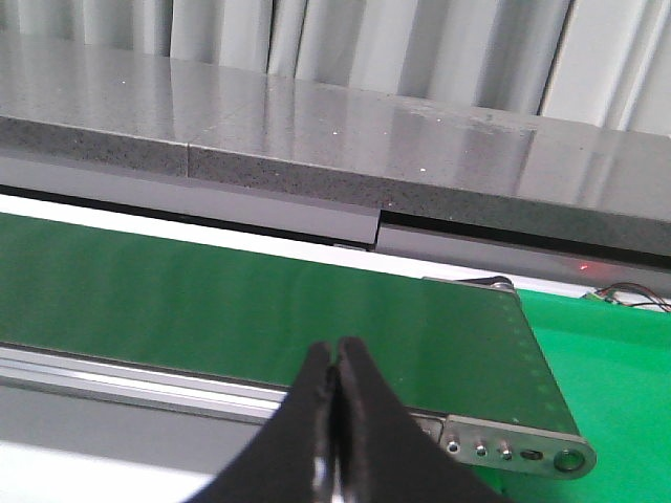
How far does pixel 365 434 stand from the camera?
0.076 m

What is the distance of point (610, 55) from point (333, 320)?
96.6 centimetres

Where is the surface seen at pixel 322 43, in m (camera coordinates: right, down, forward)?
(-0.020, -0.406, 1.074)

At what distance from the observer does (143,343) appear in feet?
0.969

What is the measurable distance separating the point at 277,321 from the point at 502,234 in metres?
0.351

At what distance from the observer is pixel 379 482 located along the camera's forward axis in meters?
0.064

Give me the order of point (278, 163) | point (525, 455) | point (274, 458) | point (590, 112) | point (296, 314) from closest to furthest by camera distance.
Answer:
point (274, 458) < point (525, 455) < point (296, 314) < point (278, 163) < point (590, 112)

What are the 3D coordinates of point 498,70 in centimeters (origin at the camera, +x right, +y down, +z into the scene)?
(34.5, -35.0, 107.7)

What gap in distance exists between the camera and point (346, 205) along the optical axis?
0.584 m

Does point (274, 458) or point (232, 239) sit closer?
point (274, 458)

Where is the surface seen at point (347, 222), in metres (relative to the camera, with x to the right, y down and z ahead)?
(0.018, -0.019, 0.594)

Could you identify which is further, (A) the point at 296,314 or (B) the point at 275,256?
(B) the point at 275,256

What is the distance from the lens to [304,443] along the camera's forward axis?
0.241ft

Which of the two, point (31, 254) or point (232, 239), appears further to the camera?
point (232, 239)

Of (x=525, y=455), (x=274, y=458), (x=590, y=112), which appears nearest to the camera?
(x=274, y=458)

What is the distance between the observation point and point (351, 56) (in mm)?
1103

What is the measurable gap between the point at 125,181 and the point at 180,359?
37.0cm

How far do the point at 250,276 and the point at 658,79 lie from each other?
1030 millimetres

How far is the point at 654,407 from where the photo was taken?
0.409 m

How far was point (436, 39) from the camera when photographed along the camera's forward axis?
107.5cm

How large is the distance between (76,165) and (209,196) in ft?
0.506

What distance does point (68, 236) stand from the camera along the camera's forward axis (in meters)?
0.393

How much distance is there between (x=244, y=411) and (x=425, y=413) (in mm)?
97
